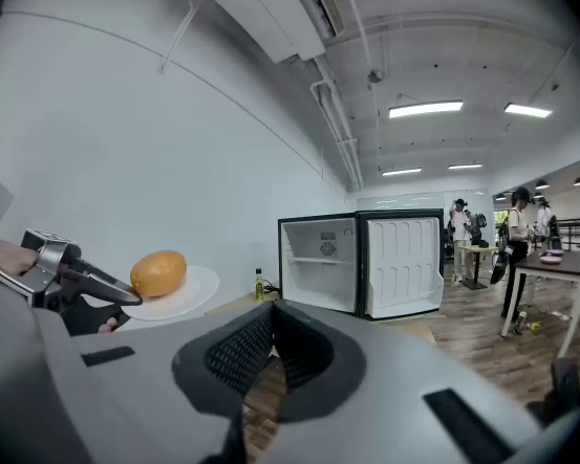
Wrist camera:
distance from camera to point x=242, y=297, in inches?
35.2 in
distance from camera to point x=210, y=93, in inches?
26.4 in
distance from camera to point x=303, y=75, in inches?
66.3 in
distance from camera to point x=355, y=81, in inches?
68.3 in
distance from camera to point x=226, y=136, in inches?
31.9 in
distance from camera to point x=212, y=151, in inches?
28.9 in
